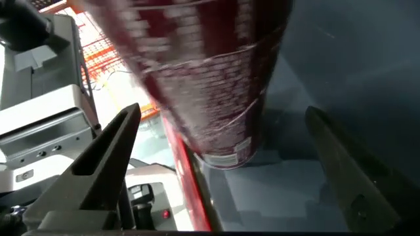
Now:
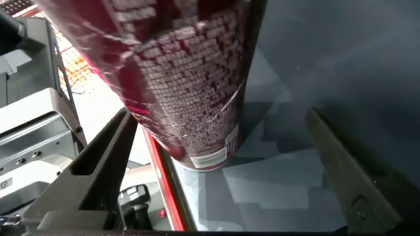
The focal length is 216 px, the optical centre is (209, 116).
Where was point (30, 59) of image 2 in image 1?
[55, 55]
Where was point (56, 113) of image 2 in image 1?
[78, 109]
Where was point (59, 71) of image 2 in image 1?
[81, 68]
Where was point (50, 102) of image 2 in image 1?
[72, 98]
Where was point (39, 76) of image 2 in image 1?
[62, 72]
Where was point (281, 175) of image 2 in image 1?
[290, 180]
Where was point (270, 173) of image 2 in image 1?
[280, 177]
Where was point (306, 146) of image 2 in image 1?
[315, 154]
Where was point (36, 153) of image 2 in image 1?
[56, 147]
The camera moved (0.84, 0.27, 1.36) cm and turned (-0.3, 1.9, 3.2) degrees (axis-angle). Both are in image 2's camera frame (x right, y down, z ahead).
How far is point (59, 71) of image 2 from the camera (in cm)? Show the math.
In image 1: (81, 68)
Lens distortion: small
With the camera's turn undone = (81, 68) rotated by (0.3, -1.9, -3.2) degrees = (68, 73)
Shift in x = 68 - 59 = 9 px, too small to triangulate
Depth by eye ≈ 39.6 cm
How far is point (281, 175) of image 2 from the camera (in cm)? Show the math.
In image 1: (290, 180)
Lens distortion: small
With the camera's turn undone = (290, 180) rotated by (0.3, -1.9, -3.2) degrees = (285, 174)
Shift in x = 285 - 281 = 4 px, too small to triangulate
Depth by eye ≈ 18.0 cm
